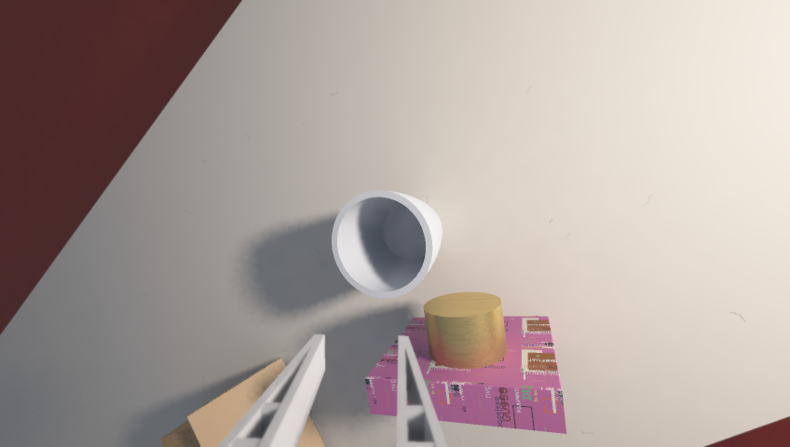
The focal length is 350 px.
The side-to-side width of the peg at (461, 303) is 50 mm.
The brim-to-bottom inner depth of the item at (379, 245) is 65 mm.
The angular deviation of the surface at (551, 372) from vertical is 0 degrees.
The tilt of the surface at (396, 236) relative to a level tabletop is 0 degrees.
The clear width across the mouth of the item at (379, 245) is 64 mm.
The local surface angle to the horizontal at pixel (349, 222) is 86 degrees.
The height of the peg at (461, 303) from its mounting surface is 32 mm.
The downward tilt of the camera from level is 69 degrees.
